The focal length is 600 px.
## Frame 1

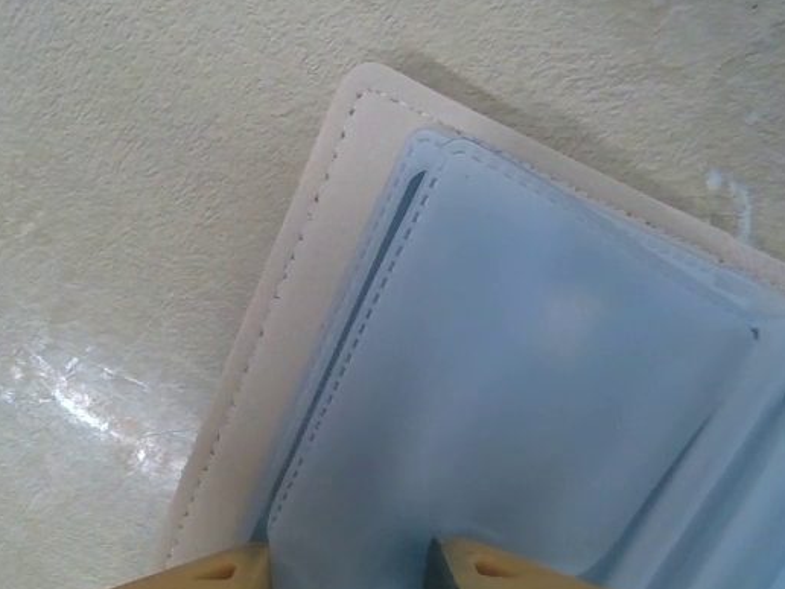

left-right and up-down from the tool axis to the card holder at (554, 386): Right 3 centimeters / up 3 centimeters.
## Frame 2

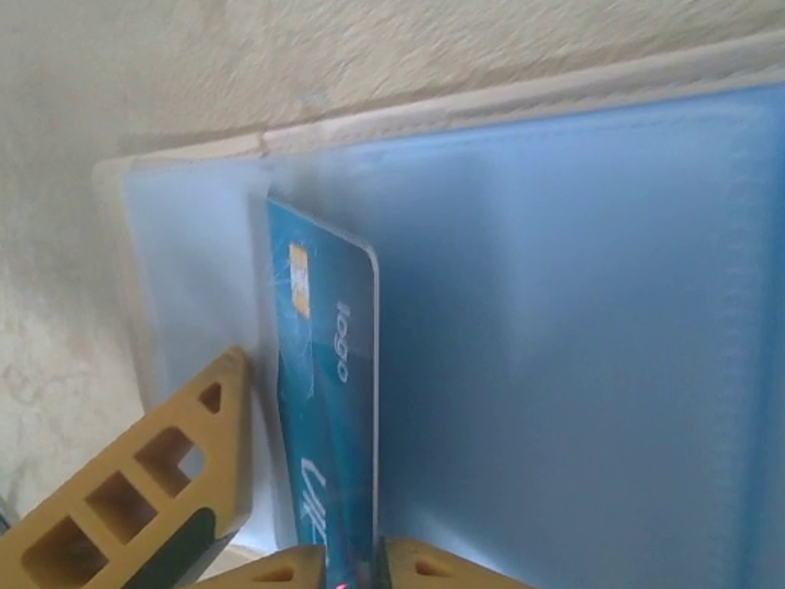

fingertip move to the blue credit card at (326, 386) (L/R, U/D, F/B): Left 1 centimeter / up 2 centimeters / forward 2 centimeters.
